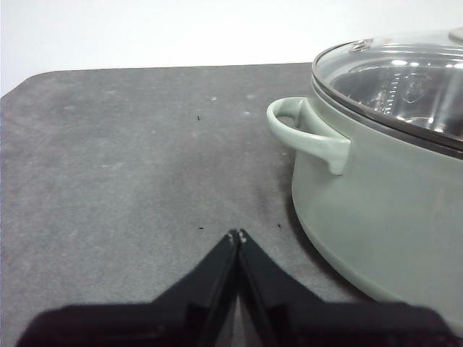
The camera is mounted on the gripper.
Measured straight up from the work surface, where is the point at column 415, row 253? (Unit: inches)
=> 2.9
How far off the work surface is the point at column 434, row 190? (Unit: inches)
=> 4.6
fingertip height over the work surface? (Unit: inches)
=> 4.7
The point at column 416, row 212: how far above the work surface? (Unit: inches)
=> 3.9
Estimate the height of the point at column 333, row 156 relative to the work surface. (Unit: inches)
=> 4.4
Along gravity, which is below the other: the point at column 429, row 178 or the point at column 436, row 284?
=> point at column 436, row 284
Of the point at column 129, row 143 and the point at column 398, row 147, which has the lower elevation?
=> point at column 129, row 143
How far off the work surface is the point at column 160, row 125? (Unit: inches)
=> 0.0
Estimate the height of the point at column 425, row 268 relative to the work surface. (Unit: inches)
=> 2.7
